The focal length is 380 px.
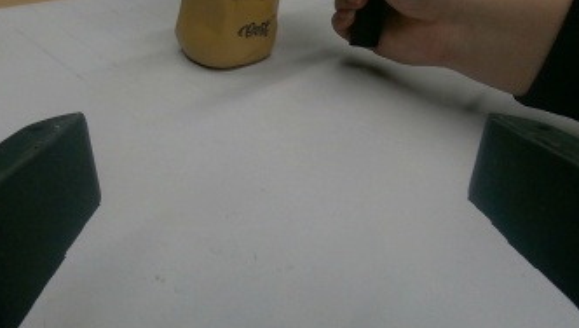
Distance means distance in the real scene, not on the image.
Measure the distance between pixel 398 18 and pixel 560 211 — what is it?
0.865ft

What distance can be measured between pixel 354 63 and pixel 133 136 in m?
0.218

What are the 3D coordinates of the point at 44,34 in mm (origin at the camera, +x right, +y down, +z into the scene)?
(-207, -110, 302)

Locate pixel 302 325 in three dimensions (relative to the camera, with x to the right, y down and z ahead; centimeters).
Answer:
(0.5, 6.4, 15.3)

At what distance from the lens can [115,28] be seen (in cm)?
33.2

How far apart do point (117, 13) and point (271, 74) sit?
0.179 metres

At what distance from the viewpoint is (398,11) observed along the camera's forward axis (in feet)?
0.979

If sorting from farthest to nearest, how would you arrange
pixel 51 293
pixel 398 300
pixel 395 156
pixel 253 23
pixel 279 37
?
pixel 279 37 > pixel 253 23 > pixel 395 156 > pixel 398 300 > pixel 51 293

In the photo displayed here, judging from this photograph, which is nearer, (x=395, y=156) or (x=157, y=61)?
(x=395, y=156)

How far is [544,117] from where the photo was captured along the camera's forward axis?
33.2cm

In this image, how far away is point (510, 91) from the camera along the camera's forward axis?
0.282 m

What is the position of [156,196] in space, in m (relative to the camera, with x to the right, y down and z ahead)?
(-0.068, 0.016, 0.189)

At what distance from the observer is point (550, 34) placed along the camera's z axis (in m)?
0.250

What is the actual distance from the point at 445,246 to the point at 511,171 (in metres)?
0.132

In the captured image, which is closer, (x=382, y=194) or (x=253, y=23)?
(x=382, y=194)

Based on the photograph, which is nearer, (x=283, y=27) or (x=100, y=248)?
(x=100, y=248)

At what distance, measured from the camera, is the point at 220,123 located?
24.8 cm

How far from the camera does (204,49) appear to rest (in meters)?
0.286

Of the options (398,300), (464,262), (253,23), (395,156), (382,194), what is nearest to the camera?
(398,300)

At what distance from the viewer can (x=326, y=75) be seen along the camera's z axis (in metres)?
0.326

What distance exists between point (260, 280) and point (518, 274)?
128 mm

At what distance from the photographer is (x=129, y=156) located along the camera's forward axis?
0.209 meters

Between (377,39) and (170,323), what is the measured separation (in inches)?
10.42
